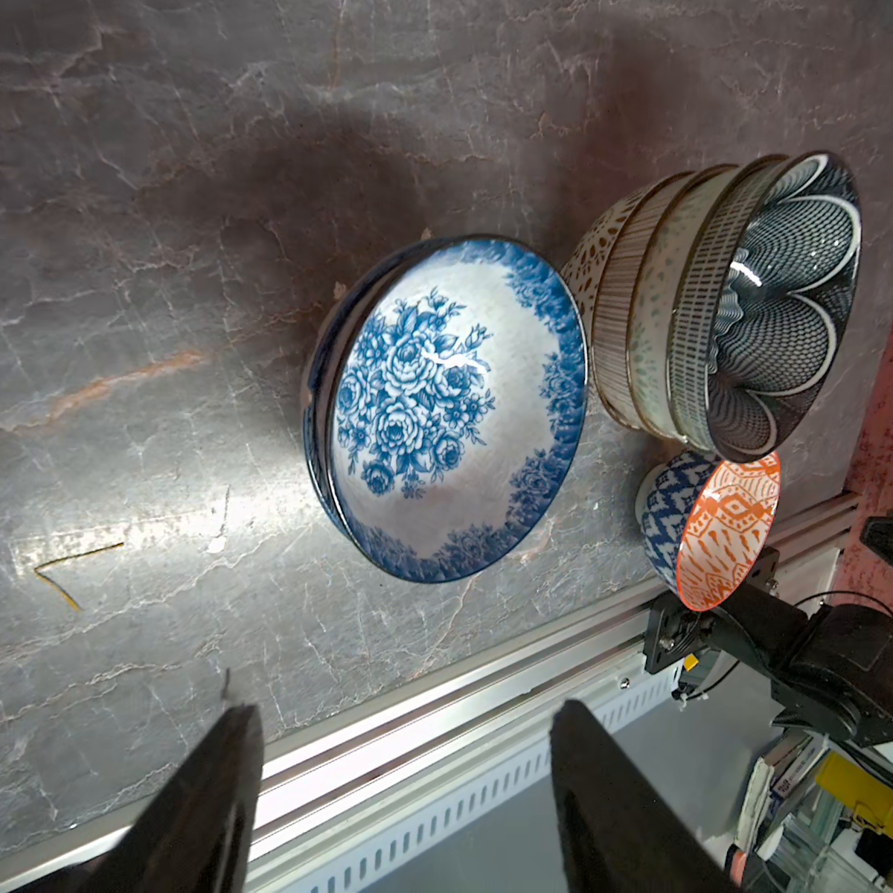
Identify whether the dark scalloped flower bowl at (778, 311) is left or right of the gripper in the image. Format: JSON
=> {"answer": "right"}
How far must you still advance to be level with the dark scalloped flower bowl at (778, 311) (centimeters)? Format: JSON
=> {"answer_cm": 18.2}
